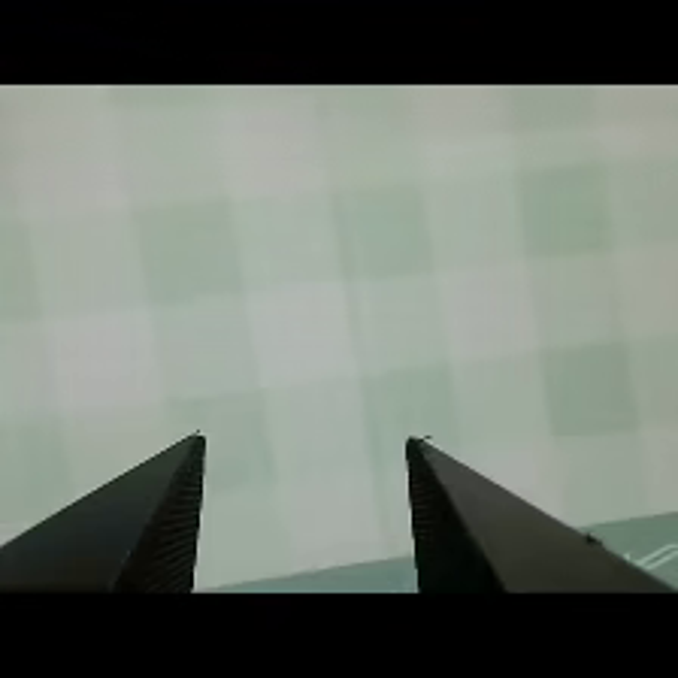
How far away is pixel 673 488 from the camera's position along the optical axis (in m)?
0.320

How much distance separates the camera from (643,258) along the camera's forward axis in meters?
0.314

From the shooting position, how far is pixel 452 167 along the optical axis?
30.3 centimetres

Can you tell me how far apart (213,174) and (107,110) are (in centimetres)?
4.7

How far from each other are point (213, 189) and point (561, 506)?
7.85 inches

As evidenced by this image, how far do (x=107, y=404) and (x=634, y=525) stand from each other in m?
0.231

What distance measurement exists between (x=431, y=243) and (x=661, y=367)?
0.116 meters

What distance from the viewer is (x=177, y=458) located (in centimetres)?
10.4

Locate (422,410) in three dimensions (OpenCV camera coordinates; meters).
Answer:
(0.044, 0.025, 0.305)

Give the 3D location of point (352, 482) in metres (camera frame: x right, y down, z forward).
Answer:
(0.015, 0.055, 0.303)

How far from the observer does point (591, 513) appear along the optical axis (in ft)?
1.037

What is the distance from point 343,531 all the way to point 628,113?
0.215 m

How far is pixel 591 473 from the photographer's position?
1.036ft

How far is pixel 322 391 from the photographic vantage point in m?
0.299

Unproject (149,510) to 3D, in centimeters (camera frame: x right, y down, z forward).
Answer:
(-2.0, 1.9, 8.6)

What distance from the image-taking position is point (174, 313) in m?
0.291

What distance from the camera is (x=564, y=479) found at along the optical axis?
31.4cm

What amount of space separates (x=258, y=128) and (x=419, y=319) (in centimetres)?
10.1
